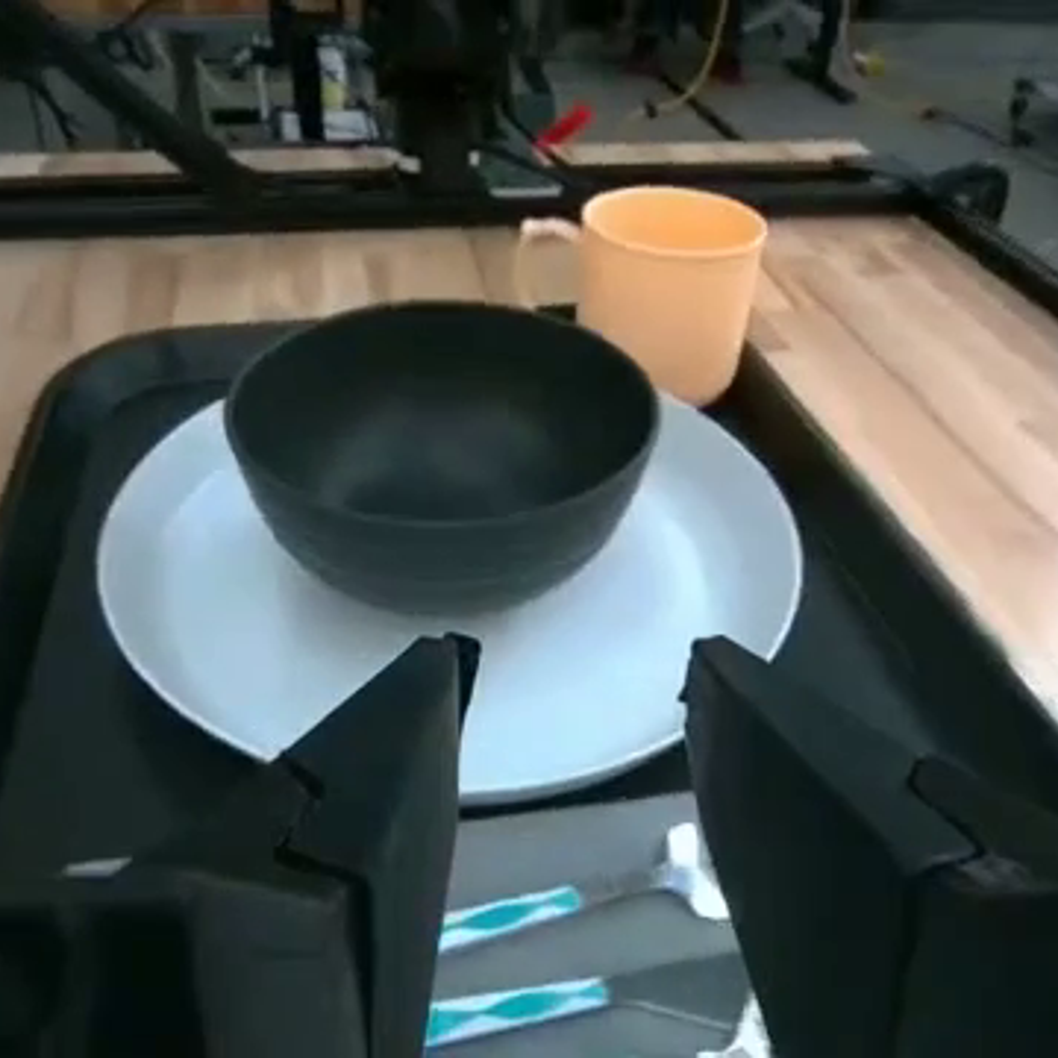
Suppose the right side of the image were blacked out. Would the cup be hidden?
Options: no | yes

yes

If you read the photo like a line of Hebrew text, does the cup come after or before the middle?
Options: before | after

before

